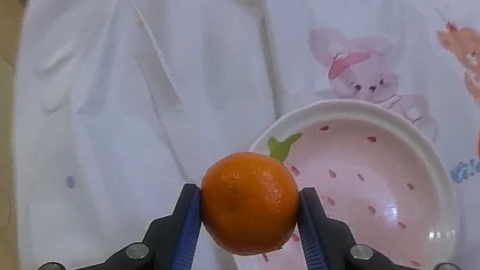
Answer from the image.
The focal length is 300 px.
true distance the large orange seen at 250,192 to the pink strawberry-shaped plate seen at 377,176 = 7.3 in
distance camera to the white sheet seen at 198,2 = 12.0 in
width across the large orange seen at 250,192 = 1.5 in
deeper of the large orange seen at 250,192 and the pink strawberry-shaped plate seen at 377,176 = the pink strawberry-shaped plate
